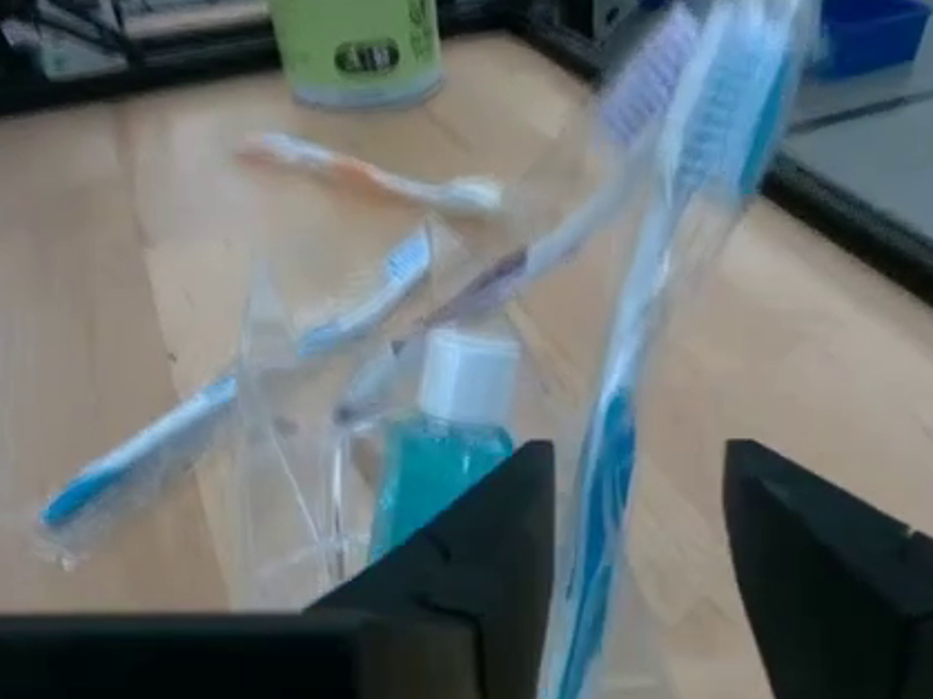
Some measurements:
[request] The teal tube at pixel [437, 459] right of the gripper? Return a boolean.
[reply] False
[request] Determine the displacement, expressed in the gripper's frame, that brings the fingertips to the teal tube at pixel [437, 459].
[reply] Left by 4.2 cm, down by 3.1 cm, forward by 5.7 cm
